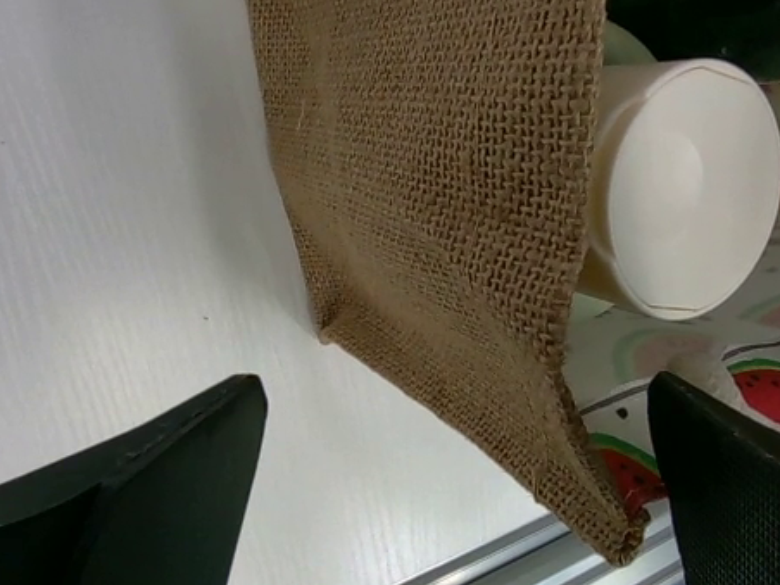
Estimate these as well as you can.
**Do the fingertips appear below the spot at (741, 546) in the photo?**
No.

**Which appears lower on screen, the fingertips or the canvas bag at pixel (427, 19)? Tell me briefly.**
The fingertips are lower in the frame.

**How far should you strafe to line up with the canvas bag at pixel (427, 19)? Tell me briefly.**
0.5 centimetres left or so.

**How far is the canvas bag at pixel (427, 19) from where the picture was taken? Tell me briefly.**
Roughly 13.2 centimetres.

